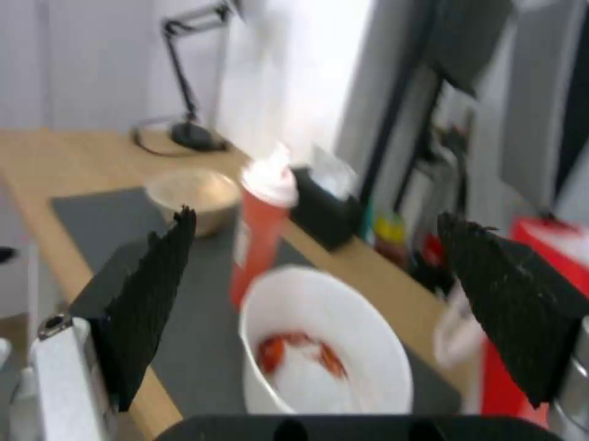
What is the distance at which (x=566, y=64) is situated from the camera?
3.851 ft

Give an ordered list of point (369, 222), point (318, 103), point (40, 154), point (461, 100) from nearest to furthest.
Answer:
1. point (40, 154)
2. point (318, 103)
3. point (369, 222)
4. point (461, 100)

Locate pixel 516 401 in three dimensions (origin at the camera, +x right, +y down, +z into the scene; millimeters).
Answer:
(198, 122, 264)

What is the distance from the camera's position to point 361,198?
103.1cm

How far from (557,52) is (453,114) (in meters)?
1.34

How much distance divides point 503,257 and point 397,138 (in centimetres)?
119.6

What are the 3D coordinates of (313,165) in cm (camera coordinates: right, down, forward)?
(5.1, -11.2, 82.3)

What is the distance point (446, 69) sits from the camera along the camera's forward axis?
0.79 meters

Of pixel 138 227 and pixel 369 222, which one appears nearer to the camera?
pixel 138 227

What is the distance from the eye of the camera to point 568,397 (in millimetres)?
72

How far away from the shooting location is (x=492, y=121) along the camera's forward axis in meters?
2.46

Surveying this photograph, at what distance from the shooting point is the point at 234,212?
28.77 inches

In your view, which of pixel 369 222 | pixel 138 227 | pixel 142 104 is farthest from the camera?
pixel 142 104

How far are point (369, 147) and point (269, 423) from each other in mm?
1097

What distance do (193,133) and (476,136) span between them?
8.093ft

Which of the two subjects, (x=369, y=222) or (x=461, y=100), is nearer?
(x=369, y=222)

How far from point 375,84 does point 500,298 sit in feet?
3.13

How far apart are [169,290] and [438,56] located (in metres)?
0.86

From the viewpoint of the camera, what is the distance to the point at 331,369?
480mm

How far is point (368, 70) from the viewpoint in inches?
35.54

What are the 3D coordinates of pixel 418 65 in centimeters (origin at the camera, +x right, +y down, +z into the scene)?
(36.8, -34.3, 87.8)

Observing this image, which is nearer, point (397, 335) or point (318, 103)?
point (397, 335)

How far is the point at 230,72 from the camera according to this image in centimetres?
113.6
